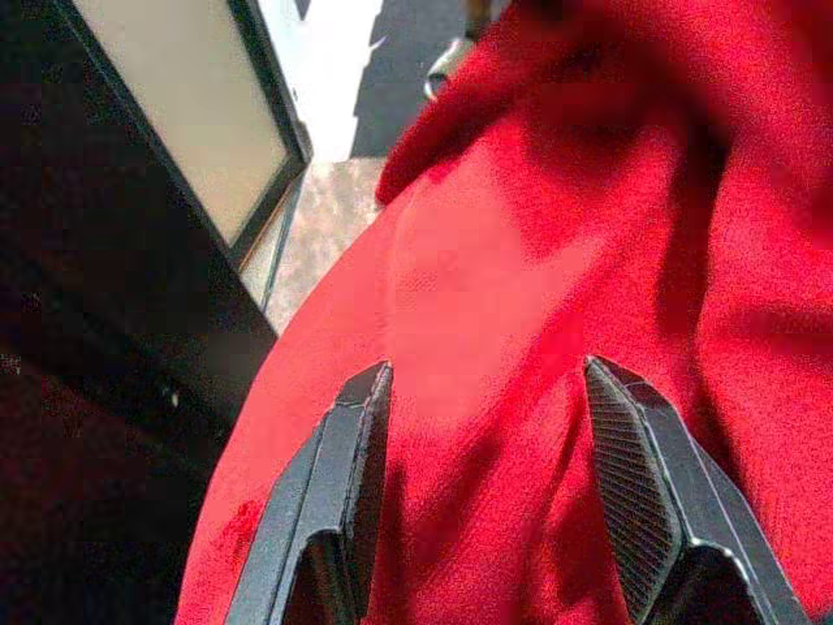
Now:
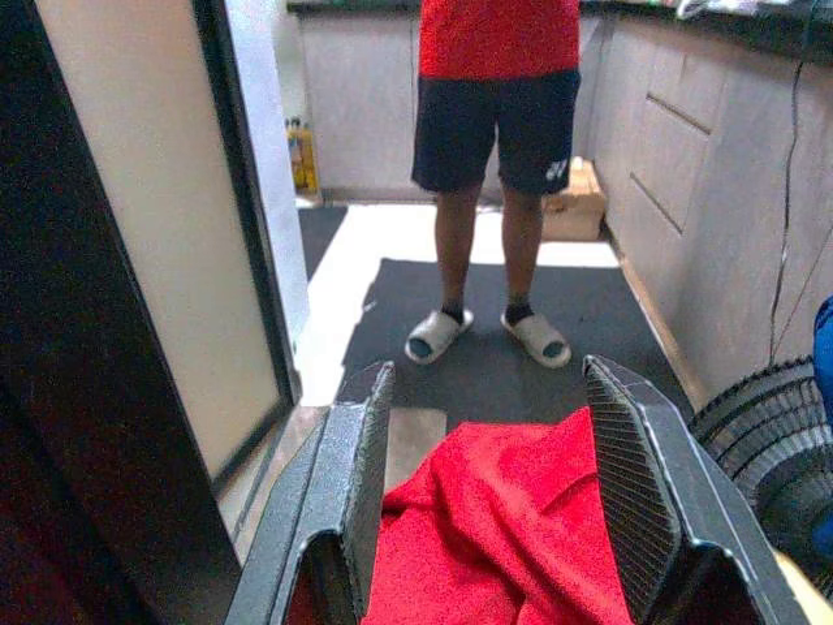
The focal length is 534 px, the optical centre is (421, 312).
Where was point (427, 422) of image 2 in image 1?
hidden
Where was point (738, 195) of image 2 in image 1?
out of view
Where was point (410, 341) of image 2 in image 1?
[430, 79]
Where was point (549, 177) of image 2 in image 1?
out of view
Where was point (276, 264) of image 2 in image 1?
out of view
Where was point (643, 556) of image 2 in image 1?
on the gripper
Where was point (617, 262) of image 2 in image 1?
out of view
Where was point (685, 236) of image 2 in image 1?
out of view
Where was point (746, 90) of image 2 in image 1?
out of view
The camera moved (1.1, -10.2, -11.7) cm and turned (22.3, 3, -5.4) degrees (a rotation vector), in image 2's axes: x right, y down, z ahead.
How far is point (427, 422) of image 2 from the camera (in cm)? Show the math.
Match in image 1: hidden, so can't triangulate
Depth by eye ≈ 113.3 cm
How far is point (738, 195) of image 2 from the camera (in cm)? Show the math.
Match in image 1: out of view, so can't triangulate
Depth by eye ≈ 102.2 cm
